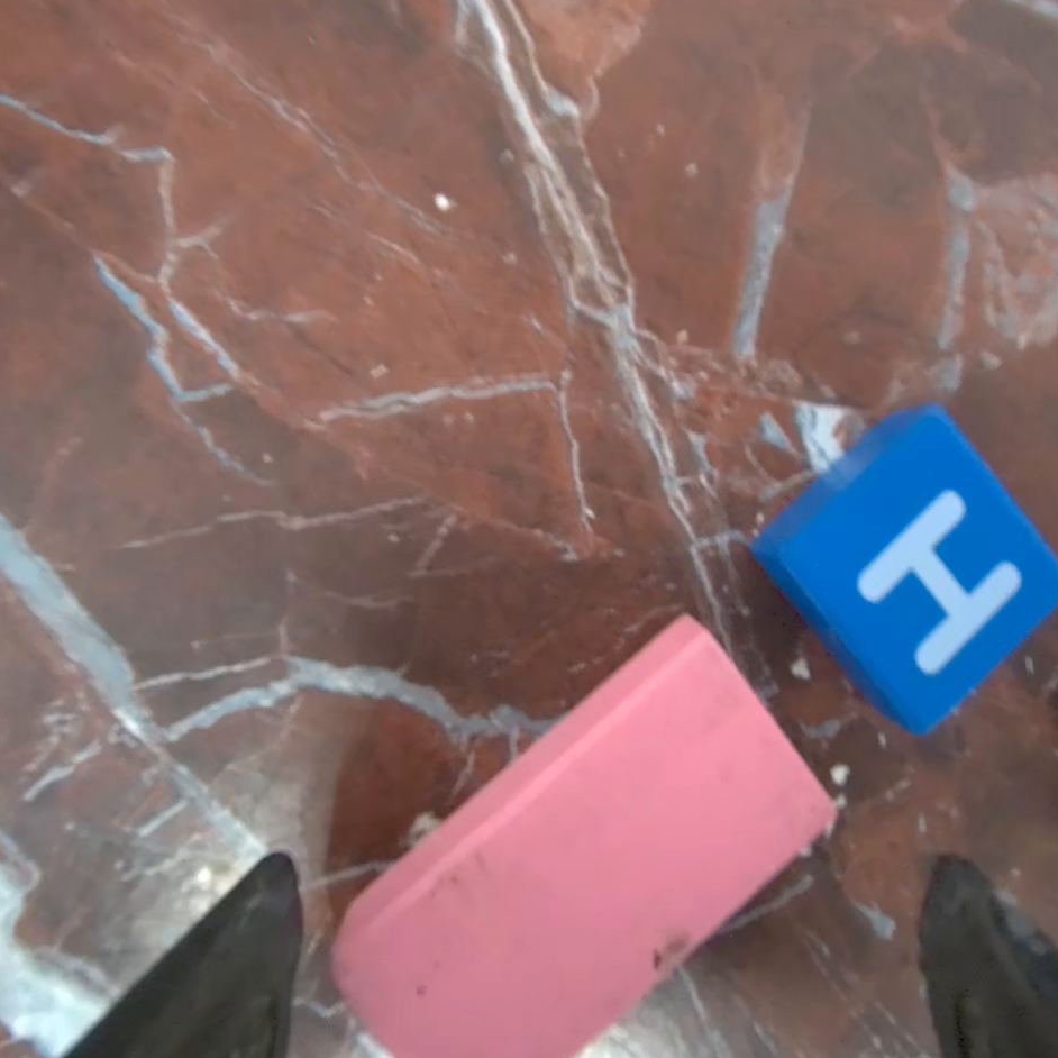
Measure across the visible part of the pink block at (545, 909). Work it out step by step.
Actual size ~ 6.1 cm
Opposite edges: (385, 1048), (770, 715)
Apparent size = sqrt((770 - 385)**2 + (1048 - 715)**2) = 509 px
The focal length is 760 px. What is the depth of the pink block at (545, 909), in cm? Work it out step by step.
Distance = focal length * actual size / apparent size = 760 * 6.1 / 509 = 9.1 cm
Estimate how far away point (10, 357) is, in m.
0.106
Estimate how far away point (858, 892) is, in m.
0.113
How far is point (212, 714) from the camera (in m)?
0.106
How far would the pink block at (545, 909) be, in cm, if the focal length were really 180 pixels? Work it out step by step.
Distance = focal length * actual size / apparent size = 180 * 6.1 / 509 = 2.2 cm
